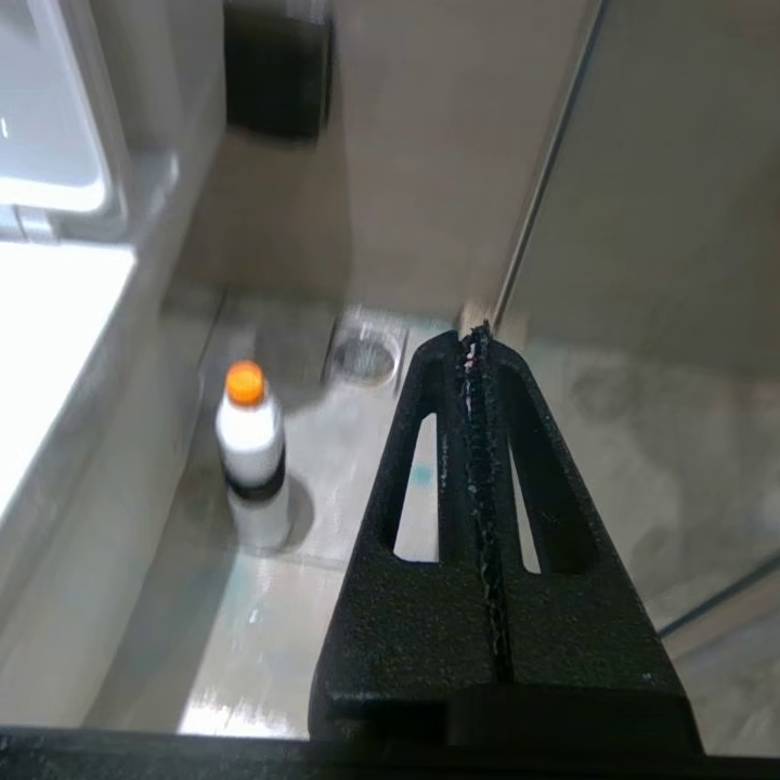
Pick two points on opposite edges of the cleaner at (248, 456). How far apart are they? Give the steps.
Physical size: about 5.4 cm
Endpoints: (222, 459), (284, 453)
Size in the image = sqrt((284 - 222)^2 + (459 - 453)^2) = 62 px
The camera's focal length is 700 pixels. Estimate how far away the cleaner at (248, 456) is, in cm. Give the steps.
Depth = focal length * physical size / size in the image = 700 * 5.4 / 62 = 61.0 cm
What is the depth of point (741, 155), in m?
0.693
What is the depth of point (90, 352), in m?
0.411
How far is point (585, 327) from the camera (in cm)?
92.9
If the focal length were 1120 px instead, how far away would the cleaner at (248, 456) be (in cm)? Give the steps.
Depth = focal length * physical size / size in the image = 1120 * 5.4 / 62 = 97.5 cm
